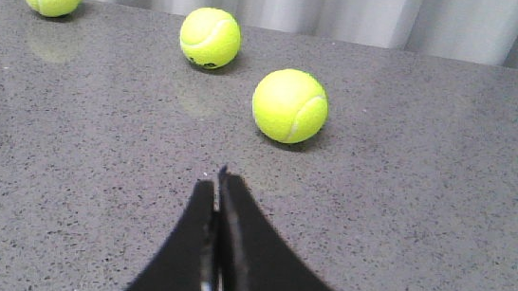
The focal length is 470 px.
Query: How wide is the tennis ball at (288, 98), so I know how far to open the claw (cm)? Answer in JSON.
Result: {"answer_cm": 6.5}
